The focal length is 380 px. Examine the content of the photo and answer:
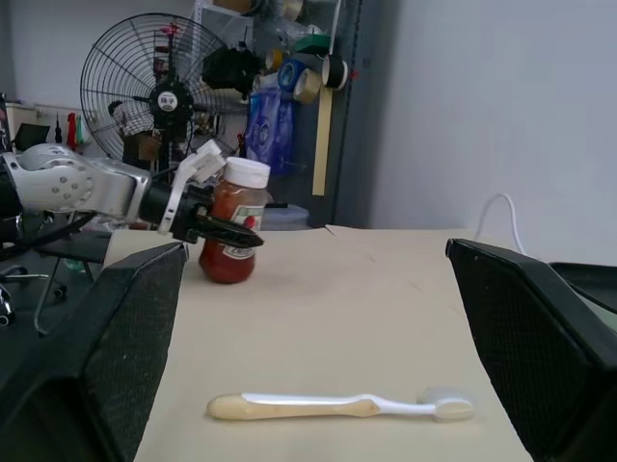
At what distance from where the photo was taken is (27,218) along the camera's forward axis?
0.353 m

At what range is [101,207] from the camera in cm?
36.8

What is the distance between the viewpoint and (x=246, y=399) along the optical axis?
248 millimetres

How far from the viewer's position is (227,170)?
0.427 meters

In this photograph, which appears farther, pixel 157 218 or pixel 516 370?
pixel 157 218

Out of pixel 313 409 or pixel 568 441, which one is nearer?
pixel 568 441

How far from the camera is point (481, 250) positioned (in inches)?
3.36

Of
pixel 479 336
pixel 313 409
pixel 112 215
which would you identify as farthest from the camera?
pixel 112 215

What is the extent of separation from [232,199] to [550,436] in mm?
385

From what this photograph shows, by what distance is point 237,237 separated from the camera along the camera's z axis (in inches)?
16.70

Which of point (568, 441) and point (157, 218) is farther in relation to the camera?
point (157, 218)

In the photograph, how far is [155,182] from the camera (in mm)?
395

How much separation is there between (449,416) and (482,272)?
0.728ft

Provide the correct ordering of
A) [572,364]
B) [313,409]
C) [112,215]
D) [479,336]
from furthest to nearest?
[112,215] > [313,409] > [479,336] > [572,364]

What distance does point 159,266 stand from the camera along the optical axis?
8.3 centimetres

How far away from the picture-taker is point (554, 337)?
0.062 m

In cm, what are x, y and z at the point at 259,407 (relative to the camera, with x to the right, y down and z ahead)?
(-2.8, 11.7, 24.6)

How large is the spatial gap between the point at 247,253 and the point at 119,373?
0.387 metres

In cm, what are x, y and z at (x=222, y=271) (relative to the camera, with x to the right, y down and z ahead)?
(-9.4, 5.0, 44.2)

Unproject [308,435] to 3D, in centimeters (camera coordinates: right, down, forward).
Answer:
(0.3, 12.9, 23.4)

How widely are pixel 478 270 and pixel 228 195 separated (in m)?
0.361

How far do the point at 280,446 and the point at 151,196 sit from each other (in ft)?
0.887

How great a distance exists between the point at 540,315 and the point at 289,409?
218mm
